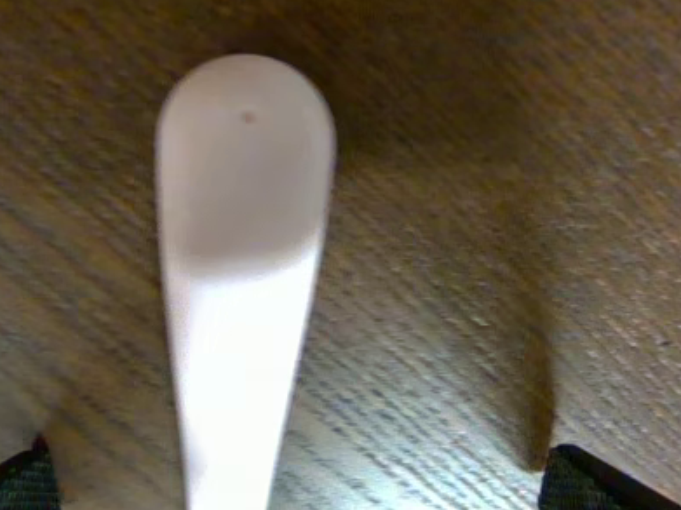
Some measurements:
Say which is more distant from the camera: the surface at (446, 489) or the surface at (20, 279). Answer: The surface at (446, 489).
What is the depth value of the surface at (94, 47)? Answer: About 0.071 meters.
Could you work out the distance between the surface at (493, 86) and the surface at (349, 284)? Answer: About 0.034 meters.
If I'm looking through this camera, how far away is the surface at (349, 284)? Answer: About 0.085 meters.
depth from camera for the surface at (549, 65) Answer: About 0.077 meters.
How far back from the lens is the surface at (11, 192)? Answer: About 0.075 meters.
